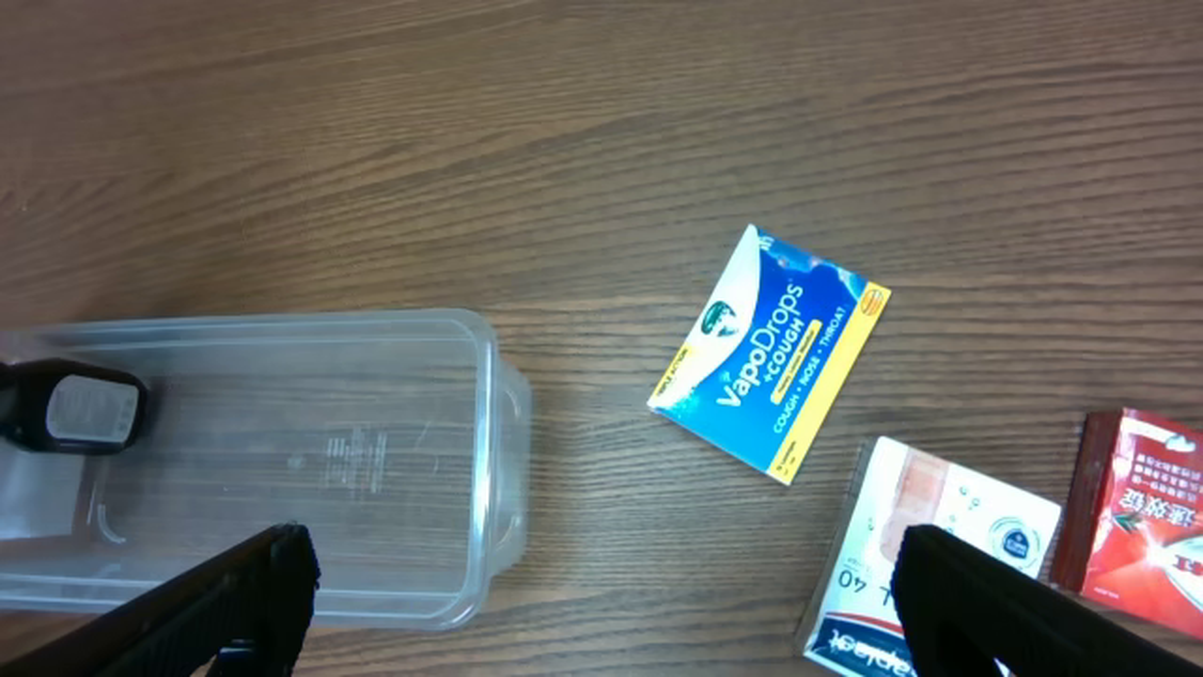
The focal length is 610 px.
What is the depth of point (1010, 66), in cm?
35.2
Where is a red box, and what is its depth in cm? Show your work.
Pixel: (1130, 553)
Edges: (1125, 611), (1169, 422)
Size in pixels = sqrt((1169 - 1125)^2 + (611 - 422)^2) = 194 px
Actual size: about 8.6 cm
Depth = focal length * actual size / size in pixels = 610 * 8.6 / 194 = 27.0 cm
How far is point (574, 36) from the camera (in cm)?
41.2
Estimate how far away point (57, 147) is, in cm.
47.7
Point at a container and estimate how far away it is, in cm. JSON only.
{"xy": [341, 422], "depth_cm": 37.6}
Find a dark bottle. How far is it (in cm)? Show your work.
Pixel: (72, 403)
Edges: (74, 362), (74, 452)
Size in pixels = 452 - 362 = 90 px
Actual size: about 5.2 cm
Depth = focal length * actual size / size in pixels = 610 * 5.2 / 90 = 35.2 cm
